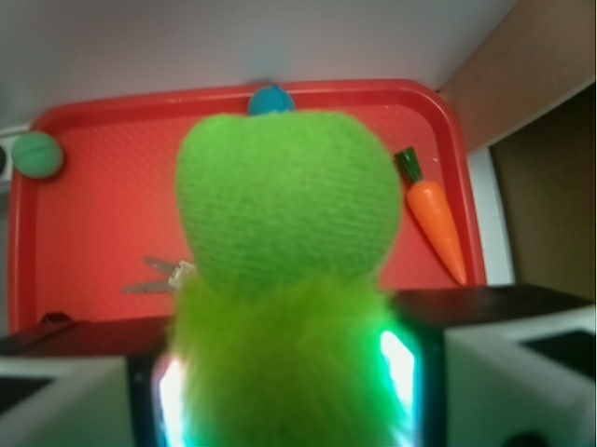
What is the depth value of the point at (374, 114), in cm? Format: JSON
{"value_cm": 29.1}
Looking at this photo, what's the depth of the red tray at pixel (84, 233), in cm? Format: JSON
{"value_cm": 26.5}
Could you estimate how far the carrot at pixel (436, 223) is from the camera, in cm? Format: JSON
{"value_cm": 26.1}
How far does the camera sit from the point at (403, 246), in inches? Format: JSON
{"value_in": 10.7}
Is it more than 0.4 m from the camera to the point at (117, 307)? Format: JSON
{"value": false}
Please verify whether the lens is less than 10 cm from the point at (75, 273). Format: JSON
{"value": false}
